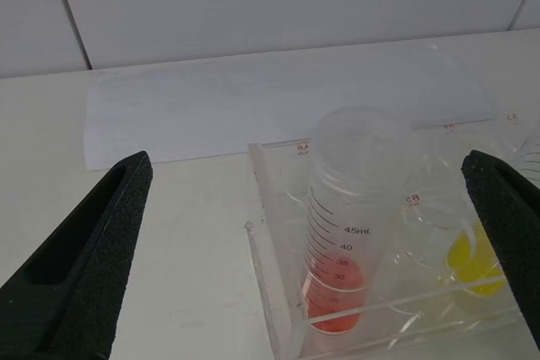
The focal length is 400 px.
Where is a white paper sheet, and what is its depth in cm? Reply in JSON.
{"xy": [191, 110], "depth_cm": 29.3}
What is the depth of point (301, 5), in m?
0.330
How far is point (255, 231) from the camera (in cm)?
23.2
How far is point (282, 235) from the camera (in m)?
0.229
